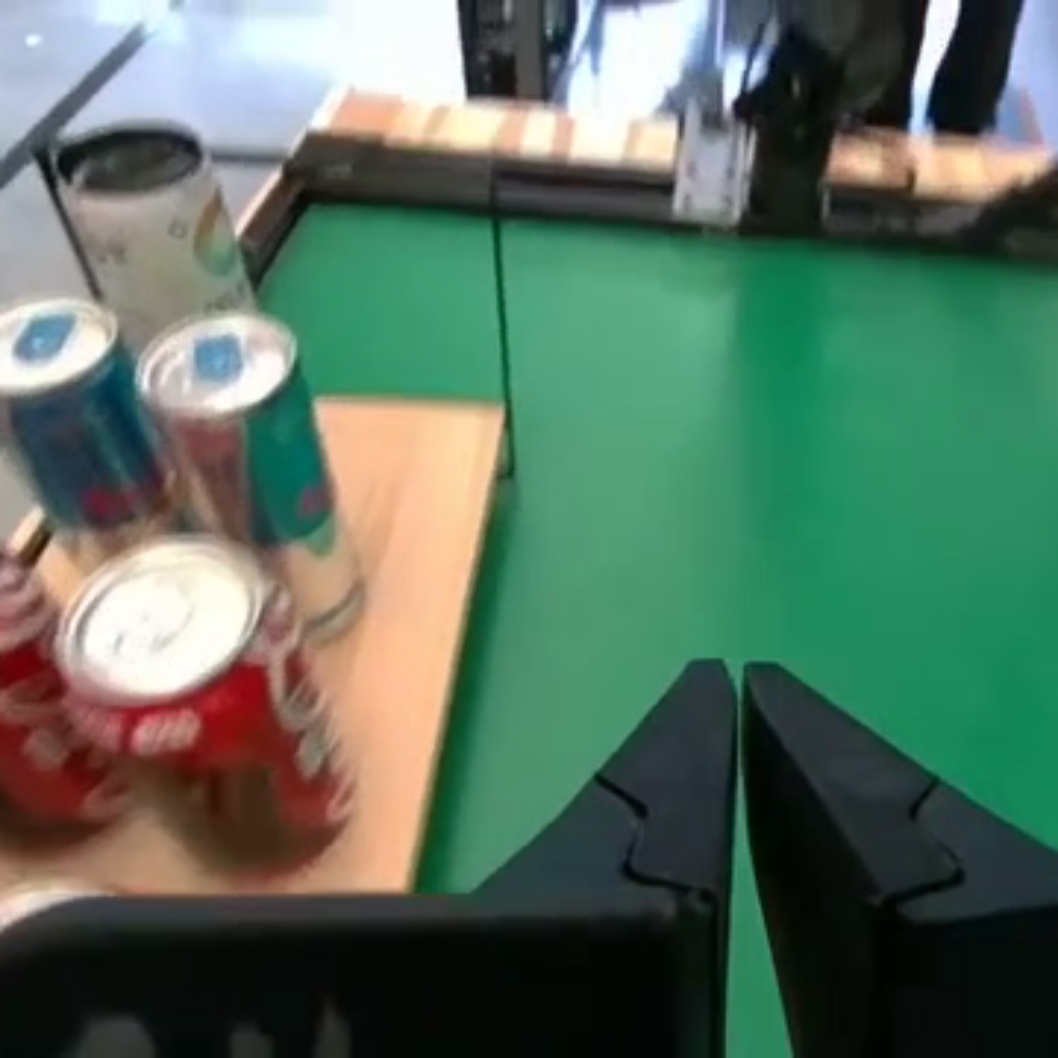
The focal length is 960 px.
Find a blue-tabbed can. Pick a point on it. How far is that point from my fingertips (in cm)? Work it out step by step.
Where the fingertips would meet: at (735, 705), depth ≈ 11.0 cm
Blue-tabbed can: at (221, 380), depth ≈ 31.9 cm
Ahead = object depth - fingertip depth = 31.9 - 11.0 = 20.9 cm
Right of the fingertips ≈ -15.3 cm
Down from the fingertips ≈ -7.3 cm
Distance = sqrt(ahead^2 + right^2 + down^2) = sqrt(20.9^2 + (-15.3)^2 + (-7.3)^2) = 26.9 cm
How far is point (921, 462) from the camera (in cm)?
57.2
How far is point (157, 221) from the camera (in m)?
0.358
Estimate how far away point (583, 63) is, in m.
2.515
